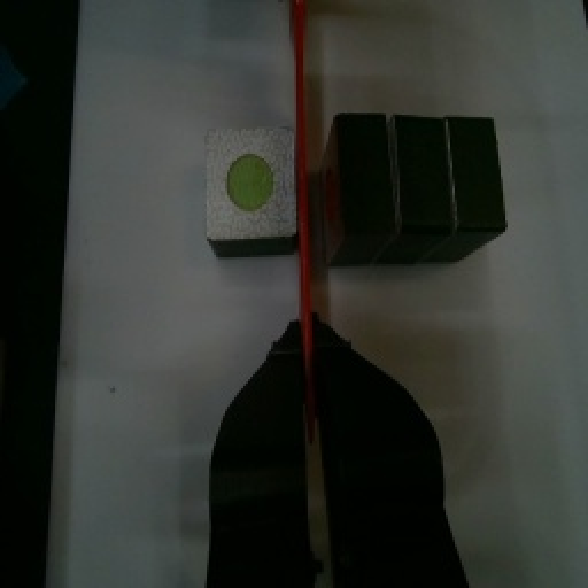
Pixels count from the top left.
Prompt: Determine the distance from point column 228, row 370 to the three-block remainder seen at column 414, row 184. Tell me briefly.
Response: 8.9 cm or so.

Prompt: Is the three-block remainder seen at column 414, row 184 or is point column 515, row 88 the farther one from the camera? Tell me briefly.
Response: Looks like point column 515, row 88.

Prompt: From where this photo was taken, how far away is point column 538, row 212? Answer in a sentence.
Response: I'd estimate 16.4 cm.

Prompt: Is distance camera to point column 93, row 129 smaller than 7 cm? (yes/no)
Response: no

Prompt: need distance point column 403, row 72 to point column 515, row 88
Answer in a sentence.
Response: The distance is about 5.6 cm.

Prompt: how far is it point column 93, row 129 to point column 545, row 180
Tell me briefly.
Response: About 20.6 cm, straight-line.

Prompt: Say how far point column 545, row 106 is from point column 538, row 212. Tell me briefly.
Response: About 4.0 cm apart.

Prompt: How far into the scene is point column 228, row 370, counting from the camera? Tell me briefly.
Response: Maybe 14.6 cm.

